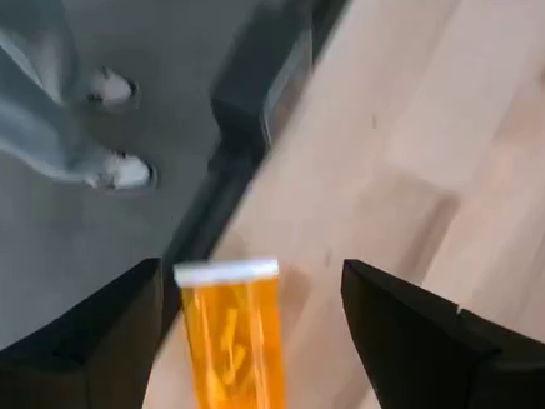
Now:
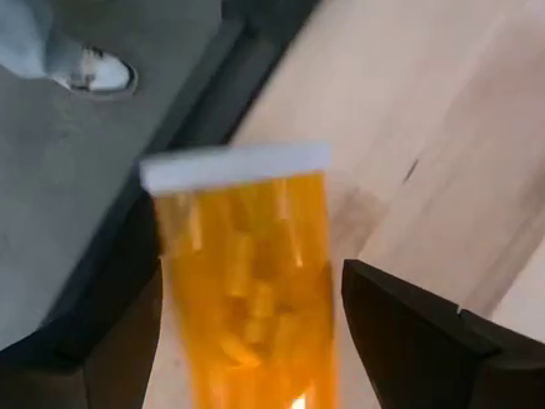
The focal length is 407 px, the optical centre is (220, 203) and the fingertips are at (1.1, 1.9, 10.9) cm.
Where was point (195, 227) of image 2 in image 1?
[203, 309]
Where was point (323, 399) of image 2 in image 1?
[274, 405]
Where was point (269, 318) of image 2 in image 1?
[240, 369]
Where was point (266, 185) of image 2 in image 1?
[243, 286]
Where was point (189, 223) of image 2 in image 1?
[200, 306]
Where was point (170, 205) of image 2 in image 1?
[189, 294]
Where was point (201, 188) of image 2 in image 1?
[207, 285]
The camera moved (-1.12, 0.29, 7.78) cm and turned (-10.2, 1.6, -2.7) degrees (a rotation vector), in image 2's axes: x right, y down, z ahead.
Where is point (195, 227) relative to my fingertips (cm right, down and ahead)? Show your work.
Same point in image 1: (203, 309)
Lens distortion: small
Without the rotation = (203, 309) rotated by (10.2, -1.6, 2.7) degrees = (189, 233)
Disparity in x = 189 − 195 = -6 px, too small to triangulate
Estimated depth ≈ 10.9 cm
Right of the camera = (x − centre x) × depth ÷ focal length = (195 − 220) × 10.9 ÷ 407 = -0.7 cm
Down from the camera = (y − centre y) × depth ÷ focal length = (227 − 203) × 10.9 ÷ 407 = 0.6 cm
Offset = (right, down, depth) − fingertips = (-0.7, 0.6, 10.9) − (1.1, 1.9, 10.9) = (-1.8, -1.3, 0.0) cm
Between the fingers? maybe
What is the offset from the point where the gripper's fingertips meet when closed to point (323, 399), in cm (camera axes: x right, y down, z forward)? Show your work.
Same point in image 1: (274, 405)
Lens distortion: small
Without the rotation = (274, 405) rotated by (10.2, -1.6, 2.7) degrees = (252, 323)
Disparity in y = 323 − 399 = -76 px
Pixels from centre = 323 − 203 = 120 px
Depth = (focal length × move down − pixels from centre × move ahead) ÷ disparity = (407 × 0.29 − 120 × 7.78) ÷ (-76) = (118.03 − 933.6) ÷ (-76) = -815.57 ÷ (-76) = 10.7 cm
Right of the camera = (x − centre x) × depth ÷ focal length = (323 − 220) × 10.7 ÷ 407 = 2.7 cm
Down from the camera = (y − centre y) × depth ÷ focal length = (399 − 203) × 10.7 ÷ 407 = 5.2 cm
Offset = (right, down, depth) − fingertips = (2.7, 5.2, 10.7) − (1.1, 1.9, 10.9) = (1.6, 3.3, -0.2) cm
Between the fingers? no
